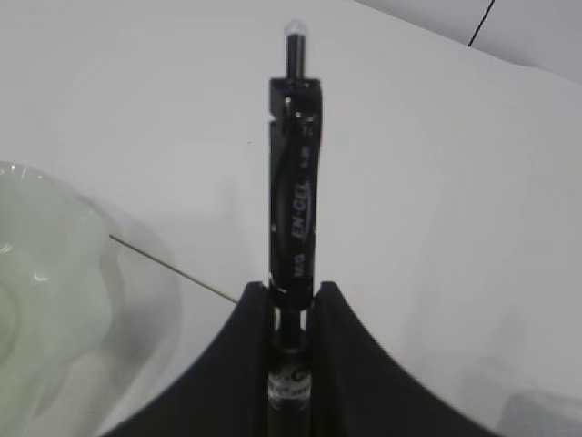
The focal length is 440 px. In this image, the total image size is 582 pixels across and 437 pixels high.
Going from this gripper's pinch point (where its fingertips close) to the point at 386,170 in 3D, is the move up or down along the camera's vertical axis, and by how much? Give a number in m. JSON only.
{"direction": "up", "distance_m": 0.058}

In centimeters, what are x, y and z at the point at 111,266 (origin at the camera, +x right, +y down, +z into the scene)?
(-14.1, 5.1, 34.9)

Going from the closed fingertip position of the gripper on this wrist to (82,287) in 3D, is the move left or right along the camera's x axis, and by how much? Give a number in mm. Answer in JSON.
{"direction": "left", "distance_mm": 137}

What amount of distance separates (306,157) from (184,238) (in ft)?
0.982

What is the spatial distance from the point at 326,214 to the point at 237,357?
0.347 m

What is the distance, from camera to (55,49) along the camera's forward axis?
0.514 meters

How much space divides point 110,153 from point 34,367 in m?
0.206

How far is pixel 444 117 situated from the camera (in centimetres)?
56.6

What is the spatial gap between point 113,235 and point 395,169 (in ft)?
0.951

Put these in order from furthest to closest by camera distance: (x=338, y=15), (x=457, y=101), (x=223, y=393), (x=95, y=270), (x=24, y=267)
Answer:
1. (x=338, y=15)
2. (x=457, y=101)
3. (x=24, y=267)
4. (x=95, y=270)
5. (x=223, y=393)

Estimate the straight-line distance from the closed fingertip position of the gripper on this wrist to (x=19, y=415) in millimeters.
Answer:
244

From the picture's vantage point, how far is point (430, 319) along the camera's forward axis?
0.370 m

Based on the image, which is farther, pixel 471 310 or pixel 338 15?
pixel 338 15

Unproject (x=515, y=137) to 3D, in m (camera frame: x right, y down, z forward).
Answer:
(0.279, -0.080, 0.565)

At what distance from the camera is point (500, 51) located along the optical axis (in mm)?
722

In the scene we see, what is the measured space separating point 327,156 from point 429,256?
0.489 ft

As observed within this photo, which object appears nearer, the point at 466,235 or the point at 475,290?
the point at 475,290

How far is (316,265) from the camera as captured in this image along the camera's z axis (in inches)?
15.12

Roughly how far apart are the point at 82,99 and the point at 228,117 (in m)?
0.151

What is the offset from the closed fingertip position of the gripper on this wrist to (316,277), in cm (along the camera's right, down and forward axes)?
(2.2, 3.9, 25.6)

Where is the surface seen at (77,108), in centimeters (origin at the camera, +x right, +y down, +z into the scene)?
(-21.8, -9.3, 45.7)

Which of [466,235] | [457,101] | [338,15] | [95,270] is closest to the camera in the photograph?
[95,270]

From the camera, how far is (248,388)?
71mm

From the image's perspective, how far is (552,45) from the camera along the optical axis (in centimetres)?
68.3

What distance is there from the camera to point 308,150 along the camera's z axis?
0.320ft

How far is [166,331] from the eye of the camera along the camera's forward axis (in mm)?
323

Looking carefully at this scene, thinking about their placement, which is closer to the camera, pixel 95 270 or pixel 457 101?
pixel 95 270
